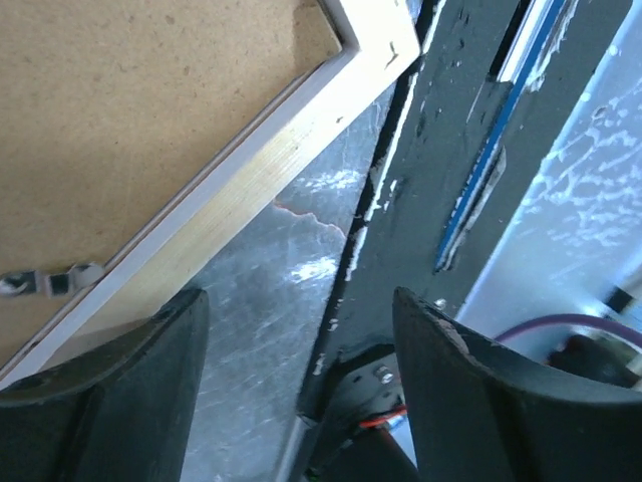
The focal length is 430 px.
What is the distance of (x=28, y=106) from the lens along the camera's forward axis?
0.087 m

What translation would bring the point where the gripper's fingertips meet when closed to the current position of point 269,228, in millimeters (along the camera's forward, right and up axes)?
(1, -10, 23)

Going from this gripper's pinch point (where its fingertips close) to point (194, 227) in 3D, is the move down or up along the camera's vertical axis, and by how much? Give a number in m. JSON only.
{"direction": "up", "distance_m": 0.023}

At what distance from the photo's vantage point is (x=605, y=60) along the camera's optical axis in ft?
0.673

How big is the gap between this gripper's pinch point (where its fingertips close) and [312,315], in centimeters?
5.3

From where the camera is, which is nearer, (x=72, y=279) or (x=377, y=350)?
(x=72, y=279)

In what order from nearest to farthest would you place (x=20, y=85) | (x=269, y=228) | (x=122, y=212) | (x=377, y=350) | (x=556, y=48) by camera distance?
(x=20, y=85), (x=122, y=212), (x=269, y=228), (x=556, y=48), (x=377, y=350)

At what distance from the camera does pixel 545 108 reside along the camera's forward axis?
0.654 feet

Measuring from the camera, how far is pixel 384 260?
0.668 feet

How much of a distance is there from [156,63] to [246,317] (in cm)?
10.4

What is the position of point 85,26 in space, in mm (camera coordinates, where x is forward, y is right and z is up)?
(85, -47, 43)

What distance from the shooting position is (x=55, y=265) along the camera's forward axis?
11.1cm

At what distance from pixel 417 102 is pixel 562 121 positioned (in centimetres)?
10.4

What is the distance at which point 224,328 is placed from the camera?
16.8 centimetres

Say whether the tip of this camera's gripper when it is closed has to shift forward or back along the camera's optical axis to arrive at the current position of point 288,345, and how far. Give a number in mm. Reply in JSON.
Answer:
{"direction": "forward", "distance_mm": 55}

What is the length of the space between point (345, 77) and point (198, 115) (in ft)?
0.139

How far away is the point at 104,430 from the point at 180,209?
0.221 ft

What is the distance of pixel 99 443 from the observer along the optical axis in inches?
2.65

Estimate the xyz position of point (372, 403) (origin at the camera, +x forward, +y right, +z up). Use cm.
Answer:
(29.3, 3.5, -10.9)

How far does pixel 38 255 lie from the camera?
0.350 feet

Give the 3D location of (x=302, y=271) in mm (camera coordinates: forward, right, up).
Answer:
(175, -8, -12)

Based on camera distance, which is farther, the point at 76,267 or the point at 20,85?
the point at 76,267

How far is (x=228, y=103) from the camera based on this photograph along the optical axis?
0.370ft

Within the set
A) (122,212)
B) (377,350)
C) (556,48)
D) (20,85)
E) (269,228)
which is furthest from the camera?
(377,350)

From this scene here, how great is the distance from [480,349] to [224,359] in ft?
0.390

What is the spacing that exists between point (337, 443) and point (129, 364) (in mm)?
233
